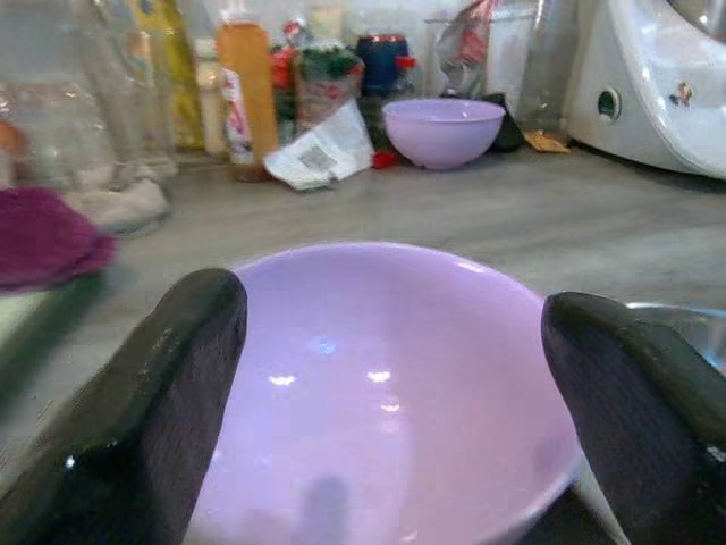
what is distance of the spot at (638, 26) to the camera 47.6cm
How far from the camera would you say the spot at (127, 86) is? 48.0cm
In this image, is the spot at (607, 123) over 100cm away from the camera? Write 1 for yes and 0 for no. 0
